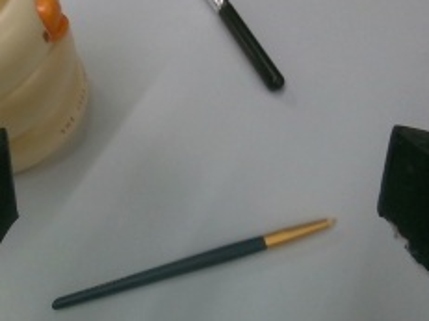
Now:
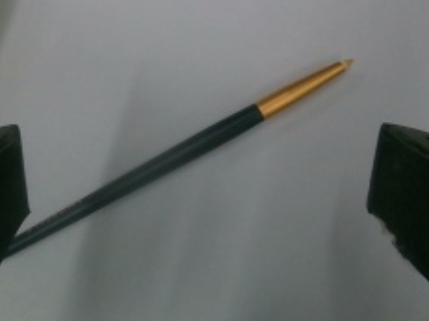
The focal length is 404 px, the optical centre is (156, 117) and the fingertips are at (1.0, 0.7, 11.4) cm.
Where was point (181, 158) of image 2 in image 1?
[197, 264]
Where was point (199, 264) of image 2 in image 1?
out of view
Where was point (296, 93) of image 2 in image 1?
[292, 234]
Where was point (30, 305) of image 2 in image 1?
out of view
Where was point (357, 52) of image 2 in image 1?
[339, 215]
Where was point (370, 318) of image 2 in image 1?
out of view
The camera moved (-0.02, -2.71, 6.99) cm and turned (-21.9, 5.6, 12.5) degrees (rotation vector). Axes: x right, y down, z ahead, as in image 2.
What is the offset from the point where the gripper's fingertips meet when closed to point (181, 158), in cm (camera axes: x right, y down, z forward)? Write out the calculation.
Match in image 1: (197, 264)
Lens distortion: small
Without the rotation = (197, 264) rotated by (21.9, -5.6, -12.5) degrees = (169, 97)
Shift in y = 97 - 158 = -61 px
Pixels from centre = 97 - 117 = -20 px
Depth = (focal length * move down - pixels from centre * move ahead) / shift = (404 * (-2.71) - (-20) * 6.99) / (-61) = (-1094.84 - (-139.8)) / (-61) = -955.04 / (-61) = 15.7 cm
Right of the camera = (x - centre x) * depth / focal length = (181 - 156) * 15.7 / 404 = 1.0 cm
Down from the camera = (y - centre y) * depth / focal length = (158 - 117) * 15.7 / 404 = 1.6 cm
From the fingertips = (right, down, depth) - fingertips = (1.0, 1.6, 15.7) - (1.0, 0.7, 11.4) = (0.0, 0.9, 4.3) cm
Between the fingers? no
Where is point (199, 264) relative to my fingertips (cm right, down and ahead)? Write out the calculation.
Match in image 1: out of view, so can't triangulate
Estimated depth ≈ 14.6 cm
Right of the camera = (x - centre x) * depth / focal length = (199 - 156) * 14.6 / 404 = 1.6 cm
Down from the camera = (y - centre y) * depth / focal length = (264 - 117) * 14.6 / 404 = 5.3 cm
From the fingertips = (right, down, depth) - fingertips = (1.6, 5.3, 14.6) - (1.0, 0.7, 11.4) = (0.6, 4.6, 3.2) cm
Between the fingers? no
